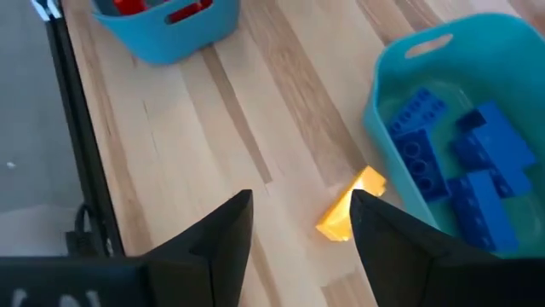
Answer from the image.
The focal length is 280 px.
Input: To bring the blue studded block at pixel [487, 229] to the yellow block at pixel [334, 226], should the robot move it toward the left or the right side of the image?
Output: left
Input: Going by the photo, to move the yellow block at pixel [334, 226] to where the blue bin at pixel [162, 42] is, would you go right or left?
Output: left
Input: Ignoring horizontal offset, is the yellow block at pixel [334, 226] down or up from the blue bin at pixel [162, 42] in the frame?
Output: down
